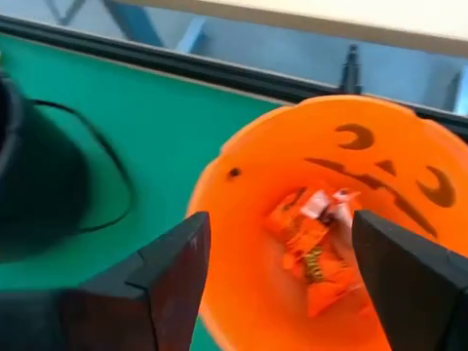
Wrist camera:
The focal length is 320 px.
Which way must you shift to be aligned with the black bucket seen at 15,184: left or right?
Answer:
Hmm, left.
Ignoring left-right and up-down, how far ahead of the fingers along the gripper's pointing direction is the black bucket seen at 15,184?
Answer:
5 inches from the fingertips.
